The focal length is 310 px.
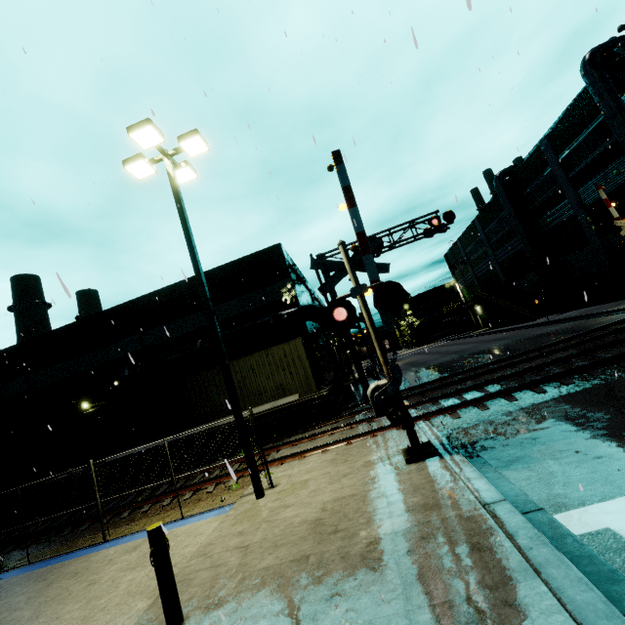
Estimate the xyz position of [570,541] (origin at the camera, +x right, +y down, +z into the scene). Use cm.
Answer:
(285, 253, 345)

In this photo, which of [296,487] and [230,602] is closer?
[230,602]

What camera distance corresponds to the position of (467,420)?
28.3 feet

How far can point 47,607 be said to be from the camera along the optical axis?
19.1 feet

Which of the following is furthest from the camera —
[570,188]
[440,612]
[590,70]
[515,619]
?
[570,188]

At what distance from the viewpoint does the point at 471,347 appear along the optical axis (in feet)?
102

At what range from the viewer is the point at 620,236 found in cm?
2319

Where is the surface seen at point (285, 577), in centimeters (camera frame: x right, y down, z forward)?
(-36, 354, 417)

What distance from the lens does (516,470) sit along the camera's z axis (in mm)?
5441

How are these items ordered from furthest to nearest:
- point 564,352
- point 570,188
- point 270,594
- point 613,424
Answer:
1. point 570,188
2. point 564,352
3. point 613,424
4. point 270,594

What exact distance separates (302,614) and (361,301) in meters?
5.50

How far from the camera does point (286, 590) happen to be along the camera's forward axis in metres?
3.91

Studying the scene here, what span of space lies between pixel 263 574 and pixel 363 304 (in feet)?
17.2

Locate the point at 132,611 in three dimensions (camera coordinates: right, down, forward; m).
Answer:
(-2.75, 4.56, 4.76)

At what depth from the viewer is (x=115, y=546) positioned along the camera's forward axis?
7875 millimetres

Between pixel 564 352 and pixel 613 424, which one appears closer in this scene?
pixel 613 424

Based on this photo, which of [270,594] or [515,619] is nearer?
[515,619]

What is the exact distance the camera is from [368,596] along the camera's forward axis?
133 inches

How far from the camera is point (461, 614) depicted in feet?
9.19

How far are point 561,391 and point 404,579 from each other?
7.68m

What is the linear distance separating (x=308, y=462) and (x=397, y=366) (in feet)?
14.7

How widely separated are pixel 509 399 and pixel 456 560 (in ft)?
22.1

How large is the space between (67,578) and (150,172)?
1049 centimetres
